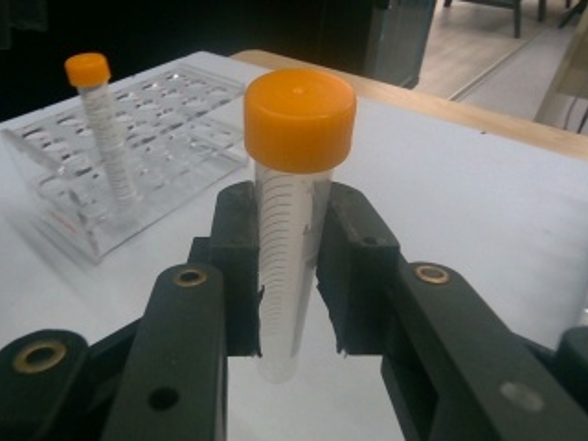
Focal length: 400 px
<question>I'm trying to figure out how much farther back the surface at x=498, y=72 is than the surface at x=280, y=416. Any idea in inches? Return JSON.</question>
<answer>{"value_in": 89.1}</answer>
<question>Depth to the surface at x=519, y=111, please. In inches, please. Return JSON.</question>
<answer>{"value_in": 80.6}</answer>
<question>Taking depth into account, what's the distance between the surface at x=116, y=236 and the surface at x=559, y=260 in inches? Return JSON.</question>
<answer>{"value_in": 11.6}</answer>
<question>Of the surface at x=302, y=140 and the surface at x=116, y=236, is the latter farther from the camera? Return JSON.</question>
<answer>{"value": true}</answer>
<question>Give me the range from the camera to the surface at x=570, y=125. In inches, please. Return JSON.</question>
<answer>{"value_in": 54.5}</answer>
